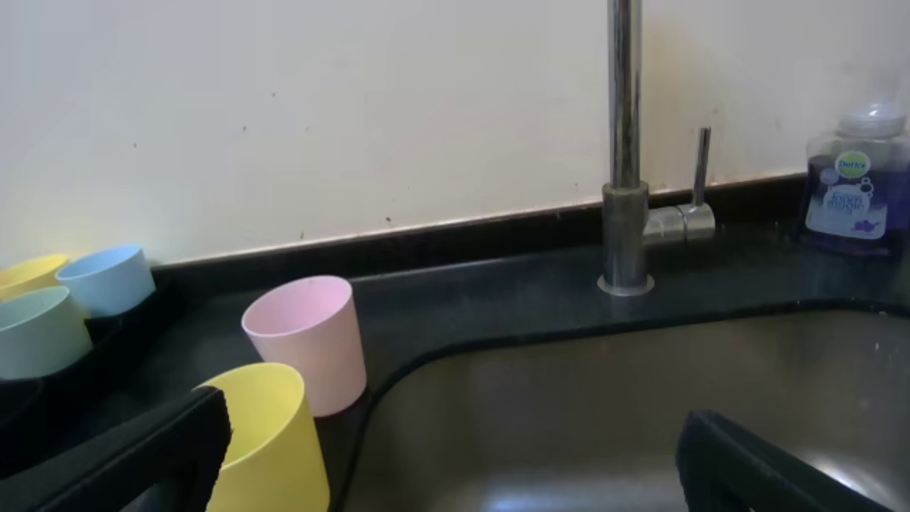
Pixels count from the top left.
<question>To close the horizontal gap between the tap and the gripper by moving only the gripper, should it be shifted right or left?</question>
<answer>right</answer>
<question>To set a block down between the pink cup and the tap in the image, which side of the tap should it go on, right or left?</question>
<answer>left</answer>
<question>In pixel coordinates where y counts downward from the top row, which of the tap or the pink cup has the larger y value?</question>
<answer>the pink cup</answer>
